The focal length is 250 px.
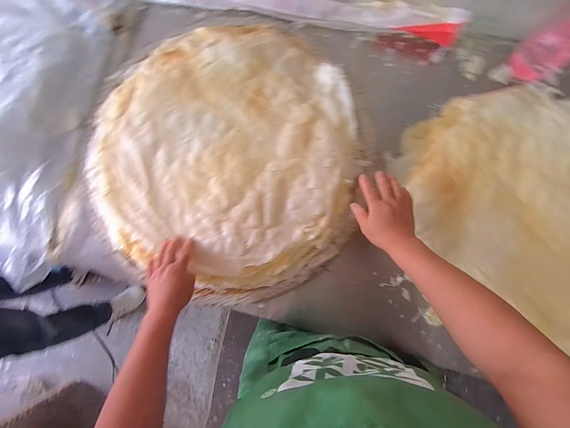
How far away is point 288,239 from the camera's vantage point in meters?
0.532

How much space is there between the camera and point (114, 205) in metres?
0.554

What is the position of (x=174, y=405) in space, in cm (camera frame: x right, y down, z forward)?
(-58.4, 101.5, 130.0)

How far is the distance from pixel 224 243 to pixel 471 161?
23.21 inches

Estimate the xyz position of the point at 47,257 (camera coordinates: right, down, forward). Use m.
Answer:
(-0.611, 0.113, 0.631)

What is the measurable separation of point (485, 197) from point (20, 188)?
1118 mm

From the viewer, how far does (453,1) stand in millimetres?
559

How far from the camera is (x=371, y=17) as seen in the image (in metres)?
0.608

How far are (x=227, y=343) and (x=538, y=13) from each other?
1.659m

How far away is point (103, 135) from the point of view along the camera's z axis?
596mm

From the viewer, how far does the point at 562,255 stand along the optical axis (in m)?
0.540

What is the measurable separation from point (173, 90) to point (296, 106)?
28.7cm

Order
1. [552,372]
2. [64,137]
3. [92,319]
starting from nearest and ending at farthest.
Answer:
[552,372], [64,137], [92,319]

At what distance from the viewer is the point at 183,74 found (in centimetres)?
57.4

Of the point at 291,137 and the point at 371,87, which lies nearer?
the point at 291,137

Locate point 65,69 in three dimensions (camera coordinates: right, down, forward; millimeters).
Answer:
(-577, -378, 645)

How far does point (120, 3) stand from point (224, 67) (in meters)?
0.435

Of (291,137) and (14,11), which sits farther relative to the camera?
(14,11)

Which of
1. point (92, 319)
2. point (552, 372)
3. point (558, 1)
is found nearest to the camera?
point (552, 372)

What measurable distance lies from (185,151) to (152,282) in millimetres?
284

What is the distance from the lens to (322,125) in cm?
54.0

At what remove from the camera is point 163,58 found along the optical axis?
0.593 metres

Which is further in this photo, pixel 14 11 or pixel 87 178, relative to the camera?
pixel 14 11
